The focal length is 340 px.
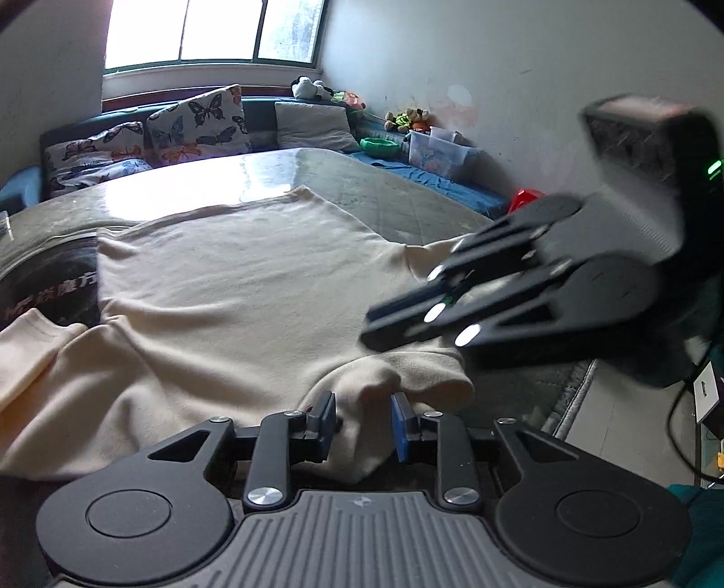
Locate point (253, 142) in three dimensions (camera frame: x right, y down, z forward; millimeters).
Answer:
(-713, -1135, 1865)

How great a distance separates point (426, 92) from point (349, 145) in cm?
70.4

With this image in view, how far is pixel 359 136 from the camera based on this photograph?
2.281 metres

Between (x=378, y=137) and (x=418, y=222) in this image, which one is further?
(x=378, y=137)

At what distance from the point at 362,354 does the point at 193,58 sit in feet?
9.684

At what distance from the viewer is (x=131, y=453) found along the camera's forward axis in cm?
12.0

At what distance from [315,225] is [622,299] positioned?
30.8cm

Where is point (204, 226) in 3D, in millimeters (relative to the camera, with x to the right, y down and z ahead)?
(-167, -97, 315)

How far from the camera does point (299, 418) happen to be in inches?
4.27

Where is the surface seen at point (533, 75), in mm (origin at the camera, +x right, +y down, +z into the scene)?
(1002, -1443, 1408)

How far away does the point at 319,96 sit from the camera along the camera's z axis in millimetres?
2063

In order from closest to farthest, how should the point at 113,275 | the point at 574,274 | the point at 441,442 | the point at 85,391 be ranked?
the point at 441,442
the point at 574,274
the point at 85,391
the point at 113,275

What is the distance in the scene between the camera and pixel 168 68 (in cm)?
164.1

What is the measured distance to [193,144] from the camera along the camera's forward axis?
1.518m

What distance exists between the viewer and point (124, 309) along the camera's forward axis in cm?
19.7

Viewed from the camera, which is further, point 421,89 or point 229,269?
point 421,89

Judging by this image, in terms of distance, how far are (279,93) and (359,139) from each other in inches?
31.14

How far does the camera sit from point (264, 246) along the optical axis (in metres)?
0.299

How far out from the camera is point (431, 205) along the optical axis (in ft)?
1.627

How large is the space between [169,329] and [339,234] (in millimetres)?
202

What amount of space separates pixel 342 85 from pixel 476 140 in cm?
140.1

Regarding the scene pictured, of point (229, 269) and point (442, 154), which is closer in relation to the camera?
point (229, 269)

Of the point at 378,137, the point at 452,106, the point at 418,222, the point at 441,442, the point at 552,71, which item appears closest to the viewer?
the point at 441,442
